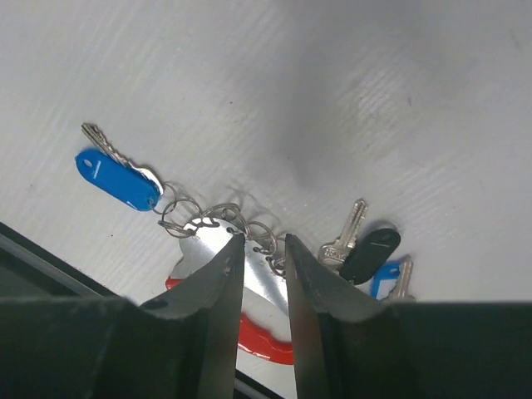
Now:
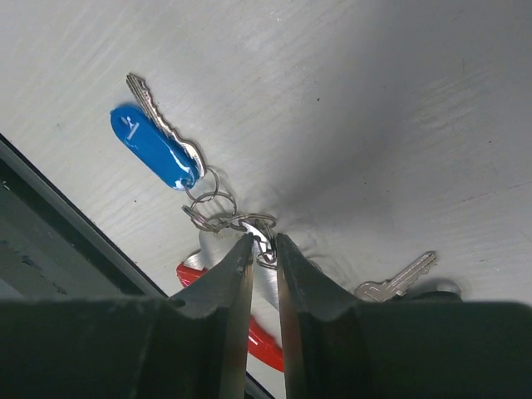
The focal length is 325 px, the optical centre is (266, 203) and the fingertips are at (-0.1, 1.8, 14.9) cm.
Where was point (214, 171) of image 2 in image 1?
[171, 185]
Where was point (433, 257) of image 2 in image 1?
[363, 204]
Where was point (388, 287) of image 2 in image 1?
[341, 243]
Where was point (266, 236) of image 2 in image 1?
[237, 226]
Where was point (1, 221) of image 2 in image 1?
out of view
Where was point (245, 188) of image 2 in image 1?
[201, 191]
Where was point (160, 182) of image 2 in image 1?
[129, 209]
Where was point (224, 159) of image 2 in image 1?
[175, 172]
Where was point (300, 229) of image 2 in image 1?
[264, 212]
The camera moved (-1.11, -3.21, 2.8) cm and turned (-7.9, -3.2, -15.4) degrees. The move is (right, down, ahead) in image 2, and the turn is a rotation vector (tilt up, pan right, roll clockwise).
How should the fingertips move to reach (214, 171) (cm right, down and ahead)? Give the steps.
In image 1: (171, 185)
Lens distortion: small
Without the rotation = (171, 185) rotated by (7.9, 3.2, 15.4) degrees = (203, 118)
Parallax in y = 118 − 171 = -53 px
Pixels from centre = 118 − 203 = -85 px
Depth = (focal length × move down − pixels from centre × move ahead) ÷ parallax = (325 × (-3.21) − (-85) × 2.8) ÷ (-53) = (-1043.25 − (-238)) ÷ (-53) = -805.25 ÷ (-53) = 15.2 cm
Right of the camera = (x − centre x) × depth ÷ focal length = (214 − 266) × 15.2 ÷ 325 = -2.4 cm
Down from the camera = (y − centre y) × depth ÷ focal length = (171 − 203) × 15.2 ÷ 325 = -1.5 cm
From the fingertips = (right, down, depth) − fingertips = (-2.4, -1.5, 15.2) − (-0.1, 1.8, 14.9) = (-2.3, -3.3, 0.3) cm
Between the fingers? no
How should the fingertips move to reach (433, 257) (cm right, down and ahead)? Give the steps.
In image 1: (363, 204)
Lens distortion: small
Without the rotation = (363, 204) rotated by (7.9, 3.2, 15.4) degrees = (386, 188)
Parallax in y = 188 − 257 = -69 px
Pixels from centre = 188 − 203 = -15 px
Depth = (focal length × move down − pixels from centre × move ahead) ÷ parallax = (325 × (-3.21) − (-15) × 2.8) ÷ (-69) = (-1043.25 − (-42)) ÷ (-69) = -1001.25 ÷ (-69) = 14.5 cm
Right of the camera = (x − centre x) × depth ÷ focal length = (433 − 266) × 14.5 ÷ 325 = 7.5 cm
Down from the camera = (y − centre y) × depth ÷ focal length = (257 − 203) × 14.5 ÷ 325 = 2.4 cm
From the fingertips = (right, down, depth) − fingertips = (7.5, 2.4, 14.5) − (-0.1, 1.8, 14.9) = (7.6, 0.6, -0.4) cm
Between the fingers? no
